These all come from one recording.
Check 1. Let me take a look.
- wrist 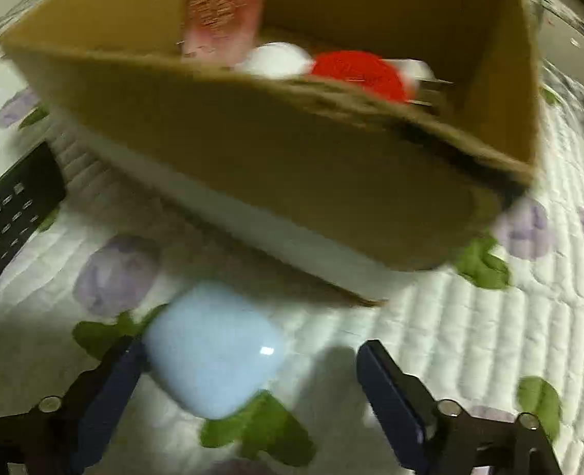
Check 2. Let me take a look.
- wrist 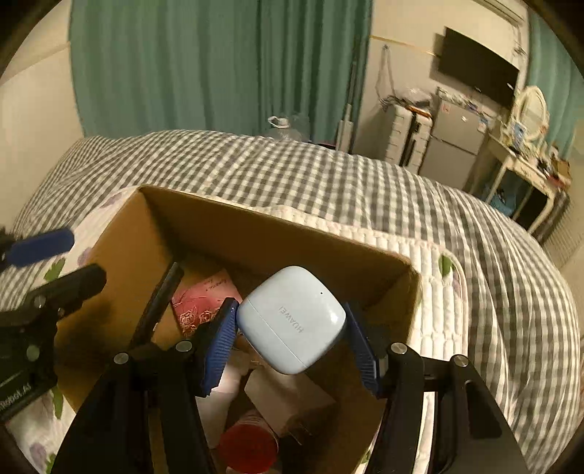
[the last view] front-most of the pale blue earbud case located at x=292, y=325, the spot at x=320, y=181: The pale blue earbud case located at x=292, y=325.
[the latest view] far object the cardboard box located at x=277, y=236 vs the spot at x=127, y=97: The spot at x=127, y=97.
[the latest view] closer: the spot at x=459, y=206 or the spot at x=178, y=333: The spot at x=178, y=333.
